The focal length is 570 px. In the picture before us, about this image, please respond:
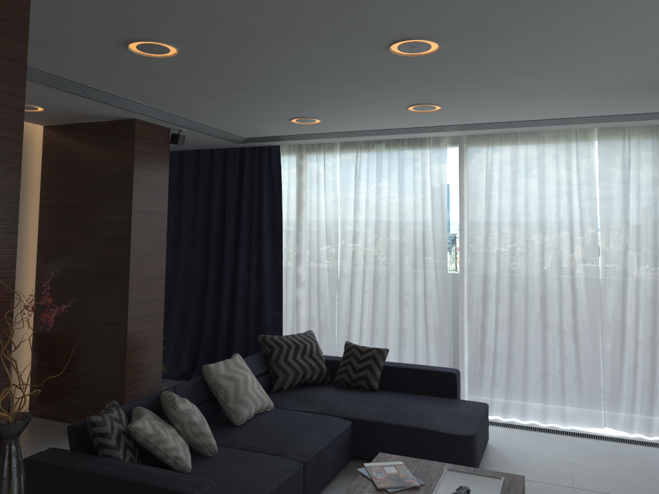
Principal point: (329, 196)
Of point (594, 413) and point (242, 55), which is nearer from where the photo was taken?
point (242, 55)

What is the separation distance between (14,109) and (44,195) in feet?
12.4

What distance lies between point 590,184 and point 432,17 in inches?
121

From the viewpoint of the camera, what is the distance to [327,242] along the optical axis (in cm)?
582

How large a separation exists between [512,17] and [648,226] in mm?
3105

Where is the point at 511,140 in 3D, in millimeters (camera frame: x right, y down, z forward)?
(1648, -506, 5153)

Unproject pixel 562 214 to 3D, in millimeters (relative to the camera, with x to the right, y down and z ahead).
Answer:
(2046, 160, 4985)

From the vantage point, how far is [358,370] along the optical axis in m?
4.76

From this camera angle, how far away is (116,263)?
469cm

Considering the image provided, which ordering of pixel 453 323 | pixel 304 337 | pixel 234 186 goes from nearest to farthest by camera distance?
pixel 304 337 < pixel 453 323 < pixel 234 186

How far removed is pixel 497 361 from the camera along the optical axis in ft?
16.7

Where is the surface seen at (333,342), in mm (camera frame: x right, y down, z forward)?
(36, 1476, 5735)

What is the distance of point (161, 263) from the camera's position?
5006 millimetres

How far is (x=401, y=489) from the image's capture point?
9.22ft

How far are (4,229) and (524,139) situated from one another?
14.7 feet

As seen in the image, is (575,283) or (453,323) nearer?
(575,283)

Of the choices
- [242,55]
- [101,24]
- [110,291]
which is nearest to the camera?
[101,24]

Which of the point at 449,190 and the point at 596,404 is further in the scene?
the point at 449,190

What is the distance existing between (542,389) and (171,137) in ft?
13.0

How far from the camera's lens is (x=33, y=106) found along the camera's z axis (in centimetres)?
433

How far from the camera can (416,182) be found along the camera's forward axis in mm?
5525

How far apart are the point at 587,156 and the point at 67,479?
445 cm

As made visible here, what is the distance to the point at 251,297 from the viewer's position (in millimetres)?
6026
